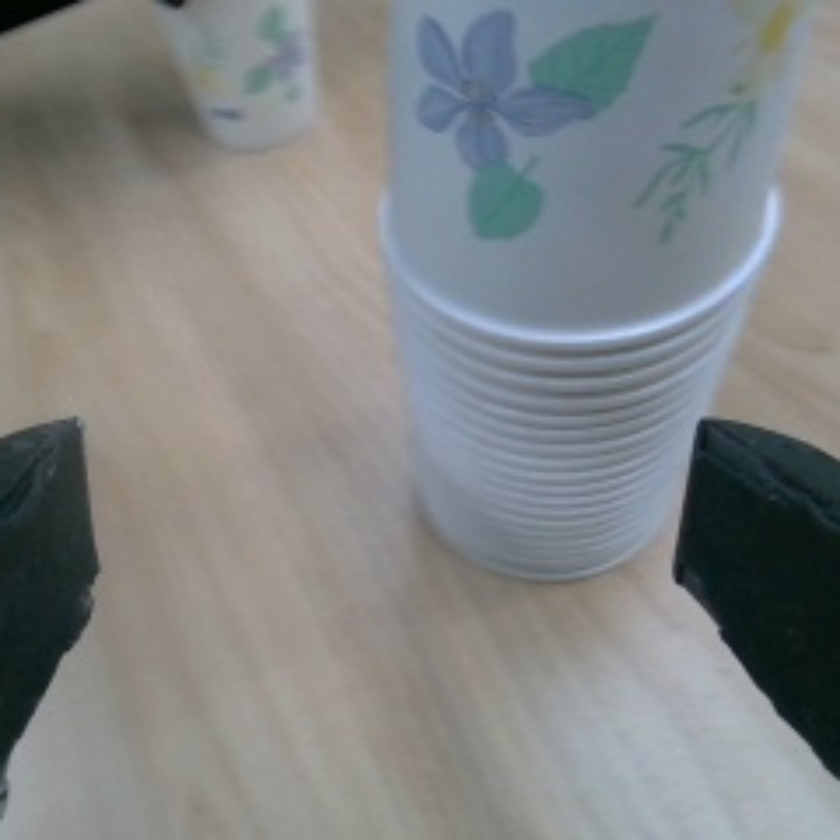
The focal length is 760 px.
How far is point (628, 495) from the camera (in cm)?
16.9
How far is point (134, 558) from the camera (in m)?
0.233
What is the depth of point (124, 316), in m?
0.294
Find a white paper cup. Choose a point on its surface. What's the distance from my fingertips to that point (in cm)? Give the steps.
Where the fingertips would meet: at (383, 463), depth ≈ 11.2 cm
White paper cup: at (239, 40), depth ≈ 29.3 cm
Forward = object depth - fingertip depth = 29.3 - 11.2 = 18.1 cm
Right of the fingertips ≈ -4.1 cm
Down from the fingertips ≈ -15.3 cm
Distance = sqrt(forward^2 + right^2 + down^2) = sqrt(18.1^2 + (-4.1)^2 + (-15.3)^2) = 24.1 cm
